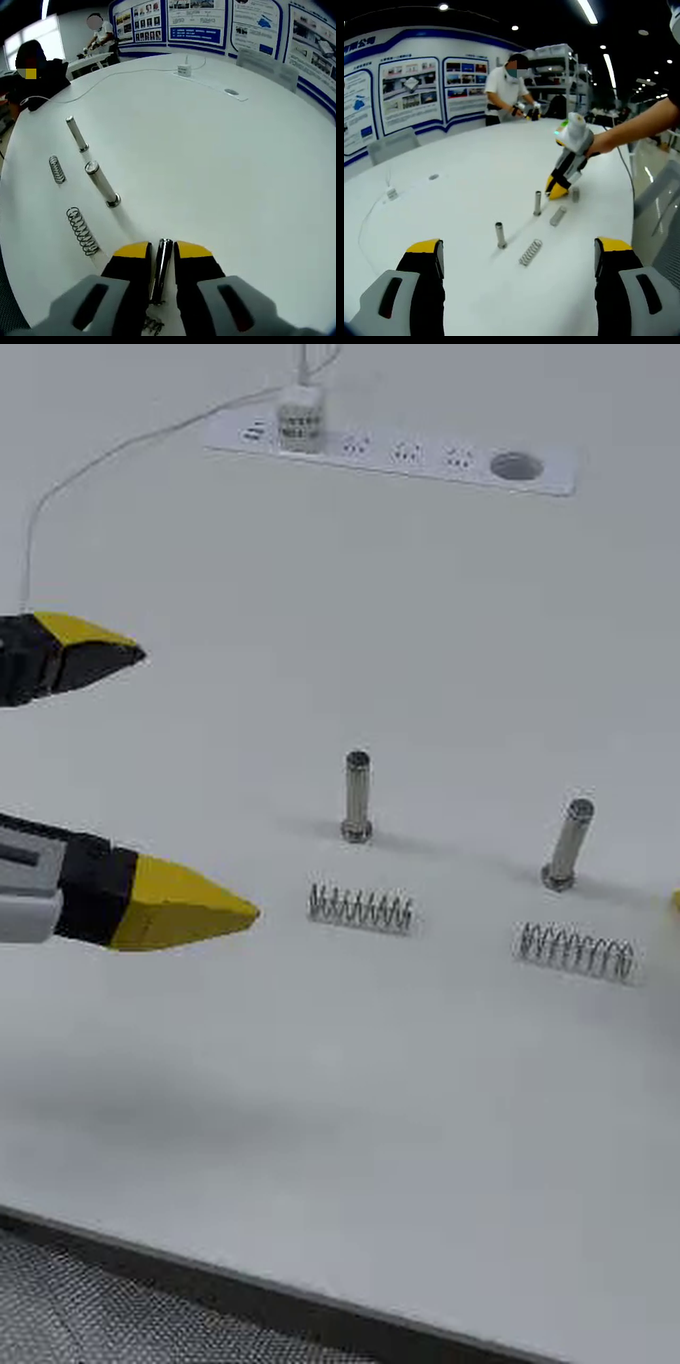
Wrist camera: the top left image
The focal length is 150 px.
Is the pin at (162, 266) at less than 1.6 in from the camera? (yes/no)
No.
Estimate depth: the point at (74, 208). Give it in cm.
13.7 cm.
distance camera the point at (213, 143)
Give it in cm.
20.1 cm.
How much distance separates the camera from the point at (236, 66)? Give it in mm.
660 mm.
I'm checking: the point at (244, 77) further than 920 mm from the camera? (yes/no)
No.
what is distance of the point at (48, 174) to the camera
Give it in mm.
168 mm.
